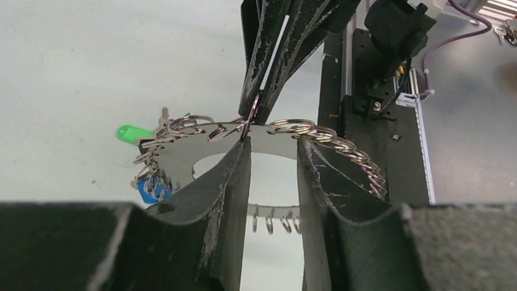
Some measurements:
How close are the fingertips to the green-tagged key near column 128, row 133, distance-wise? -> roughly 31.5 cm
